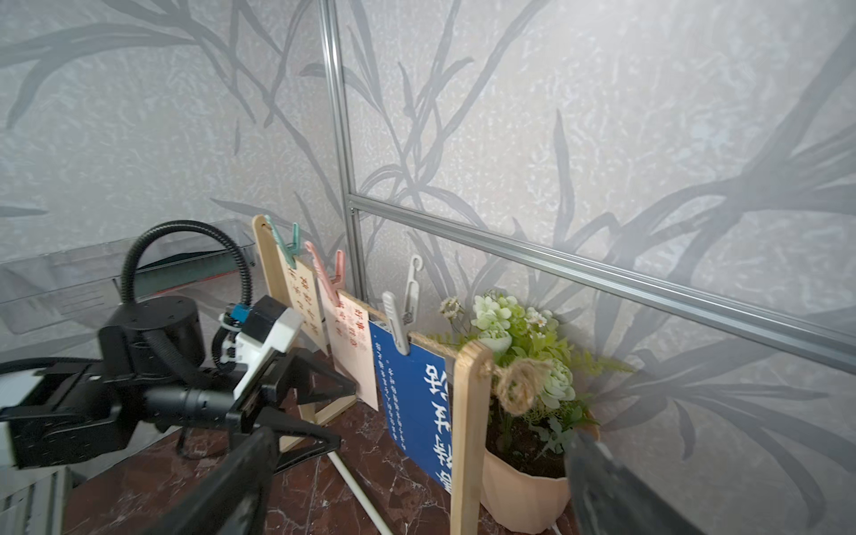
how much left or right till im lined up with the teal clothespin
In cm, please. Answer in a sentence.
Laterally, the teal clothespin lies away from the gripper tips by 17.5 centimeters left.

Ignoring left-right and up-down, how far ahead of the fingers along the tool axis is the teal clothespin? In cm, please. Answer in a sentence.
The remaining forward travel before the fingers are even with the teal clothespin is 30.7 centimeters.

